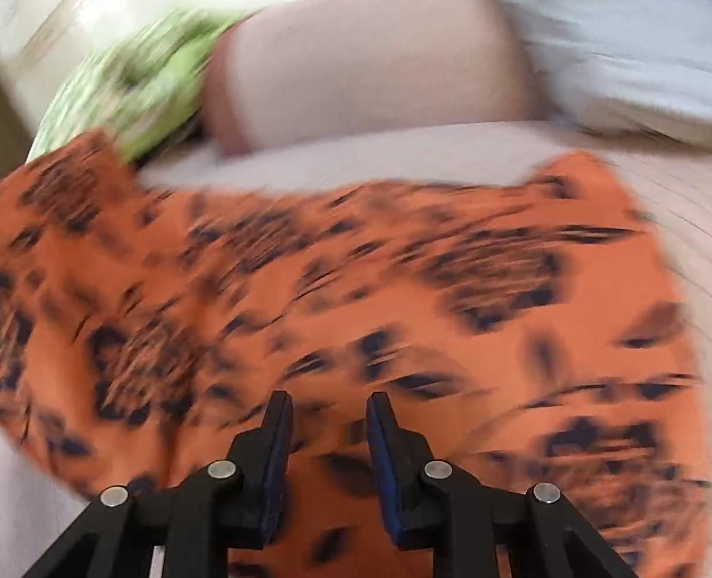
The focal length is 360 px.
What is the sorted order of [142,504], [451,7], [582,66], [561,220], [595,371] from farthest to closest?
[451,7], [582,66], [561,220], [595,371], [142,504]

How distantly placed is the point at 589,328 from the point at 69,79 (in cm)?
73.3

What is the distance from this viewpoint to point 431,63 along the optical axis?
0.386 m

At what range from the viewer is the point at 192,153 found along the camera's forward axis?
0.545 meters

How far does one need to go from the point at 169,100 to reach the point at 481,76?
1.379ft

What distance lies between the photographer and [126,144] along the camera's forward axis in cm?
44.6

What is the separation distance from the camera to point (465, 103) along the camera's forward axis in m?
0.409

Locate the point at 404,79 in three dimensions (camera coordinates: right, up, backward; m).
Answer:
(0.067, 0.269, -0.408)

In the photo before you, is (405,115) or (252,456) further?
(405,115)

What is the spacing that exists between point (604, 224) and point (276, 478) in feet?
0.618

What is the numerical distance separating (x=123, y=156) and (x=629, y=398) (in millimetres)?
663

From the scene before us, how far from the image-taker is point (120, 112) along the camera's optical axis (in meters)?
0.379

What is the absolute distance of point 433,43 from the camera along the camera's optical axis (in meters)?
0.371

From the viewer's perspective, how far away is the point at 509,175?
0.289m

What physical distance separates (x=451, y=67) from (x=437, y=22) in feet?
0.211

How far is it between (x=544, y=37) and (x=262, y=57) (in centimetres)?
37.4

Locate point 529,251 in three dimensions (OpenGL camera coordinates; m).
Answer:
(0.091, 0.020, -0.175)

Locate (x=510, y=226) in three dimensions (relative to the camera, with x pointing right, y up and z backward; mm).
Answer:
(88, 36, -192)

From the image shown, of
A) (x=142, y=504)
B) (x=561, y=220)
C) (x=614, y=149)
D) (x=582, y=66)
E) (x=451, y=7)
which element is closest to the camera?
(x=142, y=504)

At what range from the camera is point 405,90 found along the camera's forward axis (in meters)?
0.417

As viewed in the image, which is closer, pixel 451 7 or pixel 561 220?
pixel 561 220

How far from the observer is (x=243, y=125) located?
19.35 inches

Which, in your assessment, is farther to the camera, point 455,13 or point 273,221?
point 455,13
